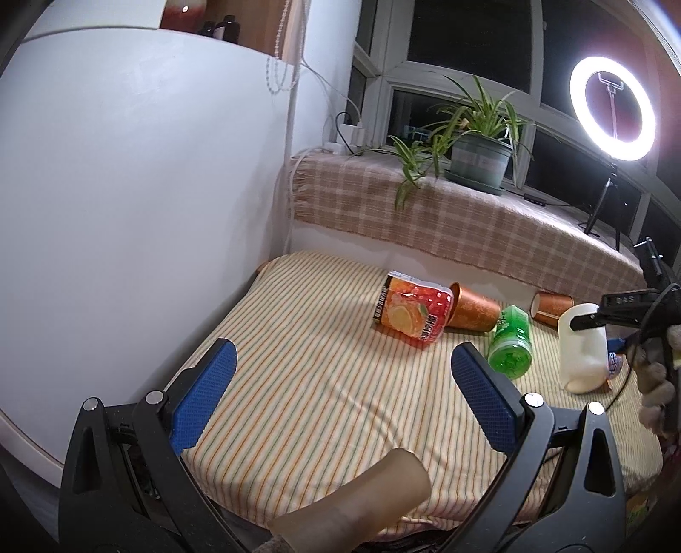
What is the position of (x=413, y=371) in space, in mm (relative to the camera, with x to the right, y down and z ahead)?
(95, 132, 312)

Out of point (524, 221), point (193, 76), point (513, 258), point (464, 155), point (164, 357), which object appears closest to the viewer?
point (193, 76)

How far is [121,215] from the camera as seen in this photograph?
0.204 m

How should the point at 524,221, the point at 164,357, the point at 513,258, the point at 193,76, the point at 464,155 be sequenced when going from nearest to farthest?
the point at 193,76, the point at 164,357, the point at 524,221, the point at 513,258, the point at 464,155

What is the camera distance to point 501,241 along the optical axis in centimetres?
42.1

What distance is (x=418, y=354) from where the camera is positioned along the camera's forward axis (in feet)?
1.112

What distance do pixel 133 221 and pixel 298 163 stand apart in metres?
0.340

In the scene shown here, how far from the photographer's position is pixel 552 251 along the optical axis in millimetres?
385

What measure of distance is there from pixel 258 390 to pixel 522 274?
1.632ft

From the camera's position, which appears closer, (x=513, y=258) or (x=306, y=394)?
(x=306, y=394)

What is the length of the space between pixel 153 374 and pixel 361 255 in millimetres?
445

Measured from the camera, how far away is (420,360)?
0.332m

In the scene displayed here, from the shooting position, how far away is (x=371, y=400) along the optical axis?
0.877 ft

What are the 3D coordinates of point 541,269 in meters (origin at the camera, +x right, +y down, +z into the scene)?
(0.400, 0.001, 0.409)

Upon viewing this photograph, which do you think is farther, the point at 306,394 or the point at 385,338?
the point at 385,338

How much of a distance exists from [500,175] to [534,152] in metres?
0.751

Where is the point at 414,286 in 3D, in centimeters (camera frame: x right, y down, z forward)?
(9.9, 2.3, 34.2)

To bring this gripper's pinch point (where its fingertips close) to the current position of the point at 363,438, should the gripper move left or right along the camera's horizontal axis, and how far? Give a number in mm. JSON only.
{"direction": "right", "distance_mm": 23}

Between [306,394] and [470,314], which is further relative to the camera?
[470,314]

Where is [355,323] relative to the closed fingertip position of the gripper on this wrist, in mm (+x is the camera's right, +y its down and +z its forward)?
(22, 45, 249)

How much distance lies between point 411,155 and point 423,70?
2.855 ft

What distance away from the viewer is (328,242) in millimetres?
550

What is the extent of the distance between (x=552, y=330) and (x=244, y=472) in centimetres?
57.3

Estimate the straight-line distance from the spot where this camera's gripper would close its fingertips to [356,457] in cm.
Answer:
16.6

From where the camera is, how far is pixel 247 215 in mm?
439

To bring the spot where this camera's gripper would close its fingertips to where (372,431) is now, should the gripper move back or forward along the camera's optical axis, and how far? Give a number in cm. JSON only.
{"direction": "forward", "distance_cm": 10.3}

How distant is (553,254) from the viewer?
0.386m
